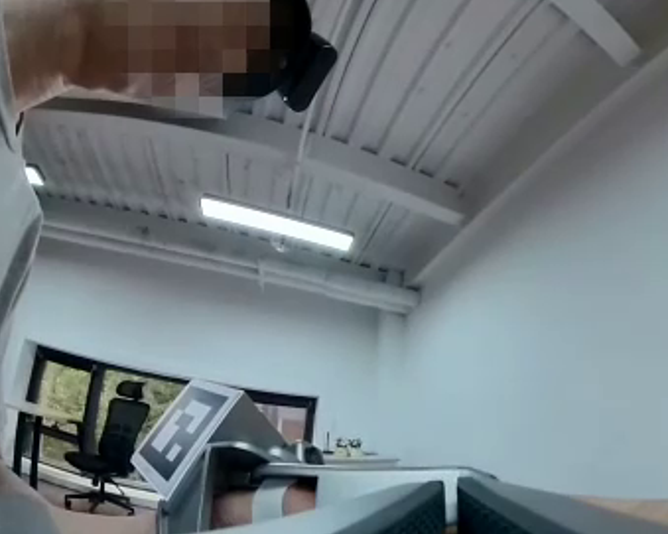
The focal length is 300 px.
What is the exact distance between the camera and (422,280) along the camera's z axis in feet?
10.762

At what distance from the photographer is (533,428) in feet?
3.810

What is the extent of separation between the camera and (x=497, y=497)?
62mm

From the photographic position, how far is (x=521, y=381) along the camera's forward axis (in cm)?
136.6

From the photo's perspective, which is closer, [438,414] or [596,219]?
[596,219]

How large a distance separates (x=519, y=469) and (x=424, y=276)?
7.536 feet

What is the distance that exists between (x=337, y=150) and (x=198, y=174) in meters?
1.464

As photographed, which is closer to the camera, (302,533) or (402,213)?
(302,533)

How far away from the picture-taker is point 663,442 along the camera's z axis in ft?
1.596

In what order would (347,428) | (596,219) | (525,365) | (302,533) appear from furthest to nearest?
(347,428) → (525,365) → (596,219) → (302,533)

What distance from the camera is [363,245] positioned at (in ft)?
11.709

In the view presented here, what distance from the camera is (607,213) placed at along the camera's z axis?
1060 millimetres

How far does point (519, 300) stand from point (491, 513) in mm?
1876

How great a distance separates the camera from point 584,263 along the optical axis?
1.146 m

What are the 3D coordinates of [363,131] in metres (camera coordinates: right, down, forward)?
(0.179, -1.040, 2.285)

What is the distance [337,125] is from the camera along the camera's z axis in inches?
90.32

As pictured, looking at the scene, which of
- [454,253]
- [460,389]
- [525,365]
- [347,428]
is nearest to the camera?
[525,365]

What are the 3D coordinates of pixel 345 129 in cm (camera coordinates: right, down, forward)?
(4.7, -105.4, 231.0)

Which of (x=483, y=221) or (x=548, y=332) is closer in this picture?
(x=548, y=332)

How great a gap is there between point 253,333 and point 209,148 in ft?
6.656

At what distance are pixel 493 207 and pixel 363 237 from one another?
1626mm

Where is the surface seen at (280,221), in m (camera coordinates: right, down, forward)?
(-0.416, -0.352, 2.460)

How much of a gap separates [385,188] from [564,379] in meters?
1.894
